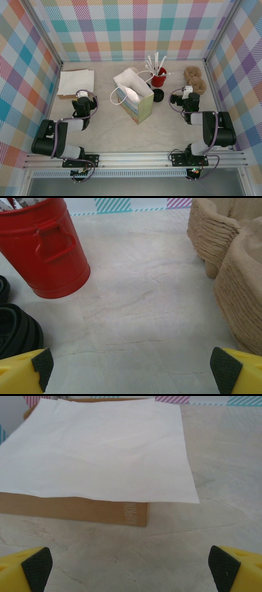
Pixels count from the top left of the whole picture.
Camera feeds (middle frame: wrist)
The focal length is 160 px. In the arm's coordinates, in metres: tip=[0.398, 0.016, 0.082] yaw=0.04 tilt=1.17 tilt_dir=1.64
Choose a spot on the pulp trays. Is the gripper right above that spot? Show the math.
Pulp trays: at (241, 291)
Where the gripper would land: (137, 385)
Gap right in the image ~ 0.078 m
Gap up in the image ~ 0.041 m
Image right, in the arm's axes = (cos(yaw), sin(yaw)) = (cos(0.04), sin(0.04)) = (0.999, 0.040)
Image up, in the arm's axes = (-sin(yaw), cos(yaw)) = (-0.040, 0.999)
Move = gap right * image right + gap up * image up = 0.078 * (0.999, 0.040) + 0.041 * (-0.040, 0.999) = (0.076, 0.044) m
New position = tip + move = (0.398, 0.016) + (0.076, 0.044) = (0.474, 0.060) m
Length of the move = sqrt(0.076**2 + 0.044**2) = 0.088 m
Lined up (within 0.02 m)? 0.088 >= 0.02, so no
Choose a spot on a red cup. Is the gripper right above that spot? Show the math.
Red cup: at (45, 250)
Where the gripper would land: (137, 385)
Gap right in the image ~ -0.089 m
Gap up in the image ~ 0.110 m
Image right, in the arm's axes = (cos(yaw), sin(yaw)) = (cos(0.04), sin(0.04)) = (0.999, 0.040)
Image up, in the arm's axes = (-sin(yaw), cos(yaw)) = (-0.040, 0.999)
Move = gap right * image right + gap up * image up = -0.089 * (0.999, 0.040) + 0.110 * (-0.040, 0.999) = (-0.093, 0.106) m
New position = tip + move = (0.398, 0.016) + (-0.093, 0.106) = (0.305, 0.122) m
Length of the move = sqrt((-0.093)**2 + 0.106**2) = 0.141 m
Lined up (within 0.02 m)? 0.141 >= 0.02, so no
